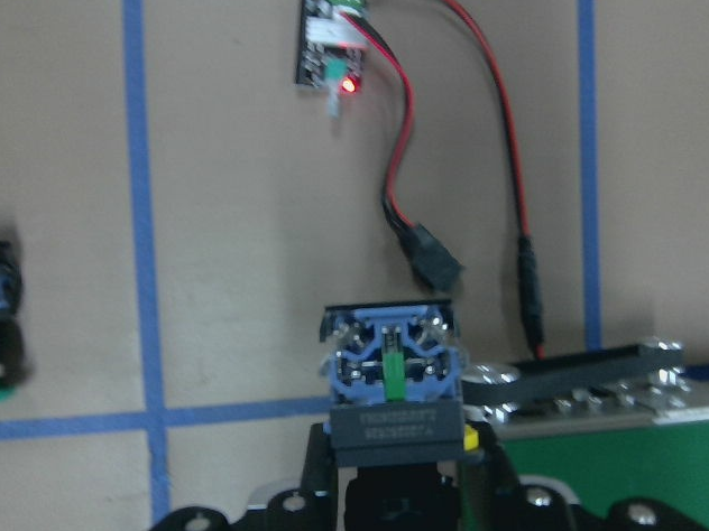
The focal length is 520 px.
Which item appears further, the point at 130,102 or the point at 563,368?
the point at 130,102

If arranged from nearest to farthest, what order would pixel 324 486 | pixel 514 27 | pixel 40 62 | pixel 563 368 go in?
pixel 324 486 → pixel 563 368 → pixel 40 62 → pixel 514 27

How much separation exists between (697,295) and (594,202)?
0.083 m

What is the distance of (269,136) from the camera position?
27.1 cm

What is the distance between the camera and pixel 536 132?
285 mm

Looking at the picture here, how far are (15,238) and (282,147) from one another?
0.141 metres

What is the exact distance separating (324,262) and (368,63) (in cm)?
10.8

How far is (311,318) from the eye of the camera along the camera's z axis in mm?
276

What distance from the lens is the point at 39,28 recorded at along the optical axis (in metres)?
0.259

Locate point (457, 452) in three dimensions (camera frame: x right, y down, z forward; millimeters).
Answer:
(25, 45, 125)

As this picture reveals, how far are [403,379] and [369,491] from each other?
0.029 metres

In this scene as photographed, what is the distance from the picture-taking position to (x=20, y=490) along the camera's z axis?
264 millimetres

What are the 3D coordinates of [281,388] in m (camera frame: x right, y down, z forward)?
(-0.039, 0.065, 0.276)

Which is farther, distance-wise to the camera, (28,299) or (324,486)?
(28,299)

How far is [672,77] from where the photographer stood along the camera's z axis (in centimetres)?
29.3

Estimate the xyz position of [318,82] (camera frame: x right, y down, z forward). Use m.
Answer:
(-0.019, -0.094, 0.267)

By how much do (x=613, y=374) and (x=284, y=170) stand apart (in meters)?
0.187

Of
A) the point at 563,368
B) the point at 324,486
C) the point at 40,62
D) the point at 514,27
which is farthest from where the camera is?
the point at 514,27

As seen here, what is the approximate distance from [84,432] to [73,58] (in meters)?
0.190

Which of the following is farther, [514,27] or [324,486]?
[514,27]

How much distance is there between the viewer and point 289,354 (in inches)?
10.87

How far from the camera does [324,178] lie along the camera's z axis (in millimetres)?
275

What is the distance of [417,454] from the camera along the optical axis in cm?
12.4
